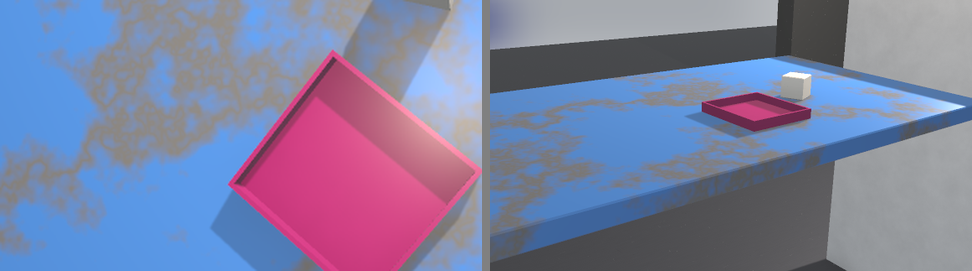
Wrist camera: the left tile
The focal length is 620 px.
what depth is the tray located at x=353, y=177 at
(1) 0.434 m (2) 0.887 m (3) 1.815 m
1
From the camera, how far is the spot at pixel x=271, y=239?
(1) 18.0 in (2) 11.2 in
1
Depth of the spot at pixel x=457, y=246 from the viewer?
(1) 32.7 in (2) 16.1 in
2
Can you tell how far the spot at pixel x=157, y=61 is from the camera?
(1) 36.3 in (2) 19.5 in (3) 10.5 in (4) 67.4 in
2
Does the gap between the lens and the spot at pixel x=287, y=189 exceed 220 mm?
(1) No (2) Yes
2
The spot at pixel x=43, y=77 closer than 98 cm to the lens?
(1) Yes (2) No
1
